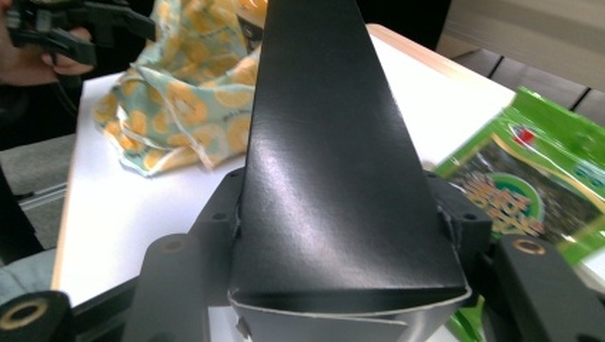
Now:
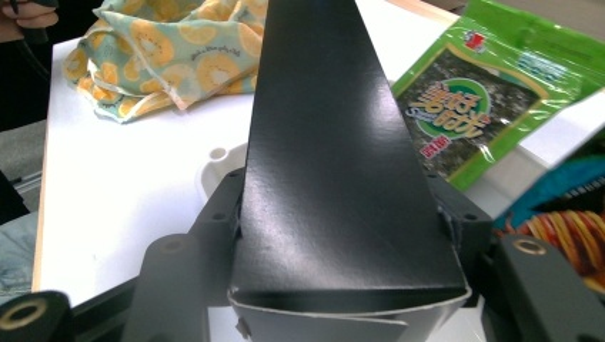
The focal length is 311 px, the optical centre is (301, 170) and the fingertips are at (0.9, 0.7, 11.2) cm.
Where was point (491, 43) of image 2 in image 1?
[543, 143]
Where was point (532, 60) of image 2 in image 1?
[593, 171]
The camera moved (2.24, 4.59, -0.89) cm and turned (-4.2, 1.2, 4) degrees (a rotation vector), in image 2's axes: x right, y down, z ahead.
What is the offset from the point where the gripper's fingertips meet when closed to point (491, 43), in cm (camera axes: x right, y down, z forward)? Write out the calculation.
Match in image 1: (543, 143)
Lens distortion: small
With the camera's turn undone = (543, 143) rotated by (4.2, -1.2, -4) degrees = (532, 104)
Disparity in y = 104 - 43 = 61 px
Pixels from centre = 104 - 170 = -66 px
Depth = (focal length · move down - pixels from centre · move ahead) / disparity = (311 · 4.59 - (-66) · (-0.89)) / 61 = (1427.49 - 58.74) / 61 = 1368.75 / 61 = 22.4 cm
Right of the camera ≈ 13.8 cm
Down from the camera ≈ -9.3 cm
From the fingertips = (right, down, depth) - fingertips = (13.8, -9.3, 22.4) - (0.9, 0.7, 11.2) = (12.9, -10.0, 11.2) cm
Would the fingertips close on that exact spot? no
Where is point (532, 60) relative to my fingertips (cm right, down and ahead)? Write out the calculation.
Match in image 1: (593, 171)
Lens distortion: small
With the camera's turn undone = (593, 171) rotated by (4.2, -1.2, -4) degrees = (581, 128)
Disparity in y = 128 - 60 = 68 px
Pixels from centre = 128 - 170 = -42 px
Depth = (focal length · move down - pixels from centre · move ahead) / disparity = (311 · 4.59 - (-42) · (-0.89)) / 68 = (1427.49 - 37.38) / 68 = 1390.11 / 68 = 20.4 cm
Right of the camera ≈ 15.3 cm
Down from the camera ≈ -7.3 cm
From the fingertips = (right, down, depth) - fingertips = (15.3, -7.3, 20.4) - (0.9, 0.7, 11.2) = (14.4, -8.0, 9.2) cm
Would the fingertips close on that exact spot? no
